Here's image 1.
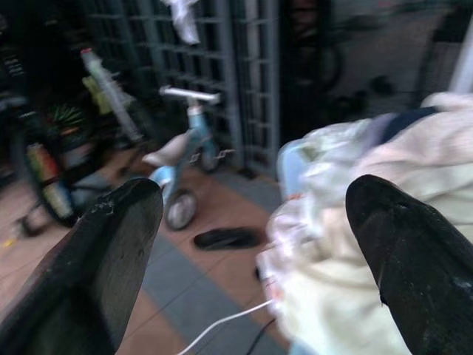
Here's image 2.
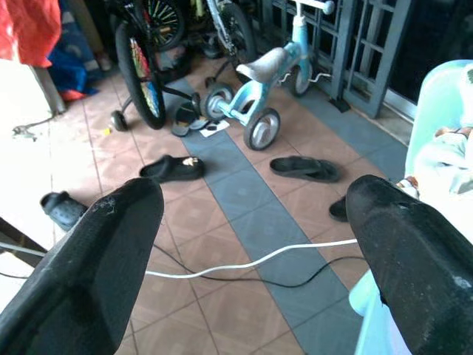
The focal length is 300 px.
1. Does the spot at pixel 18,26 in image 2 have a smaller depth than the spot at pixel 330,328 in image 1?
nope
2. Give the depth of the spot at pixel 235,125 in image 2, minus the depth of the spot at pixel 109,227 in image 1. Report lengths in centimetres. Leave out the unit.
127.9
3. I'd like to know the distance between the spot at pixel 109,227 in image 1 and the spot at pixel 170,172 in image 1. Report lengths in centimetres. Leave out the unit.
118.6
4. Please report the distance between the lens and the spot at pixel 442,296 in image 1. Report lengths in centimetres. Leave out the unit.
6.1
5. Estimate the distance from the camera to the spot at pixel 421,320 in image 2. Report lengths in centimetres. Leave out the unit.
6.6
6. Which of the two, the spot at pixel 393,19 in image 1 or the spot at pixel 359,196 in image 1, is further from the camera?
spot at pixel 393,19 in image 1
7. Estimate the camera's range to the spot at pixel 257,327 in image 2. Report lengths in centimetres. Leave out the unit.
82.2
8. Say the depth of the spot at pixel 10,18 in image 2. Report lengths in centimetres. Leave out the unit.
123.9
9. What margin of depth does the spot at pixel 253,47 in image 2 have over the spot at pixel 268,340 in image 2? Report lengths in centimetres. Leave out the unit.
49.3
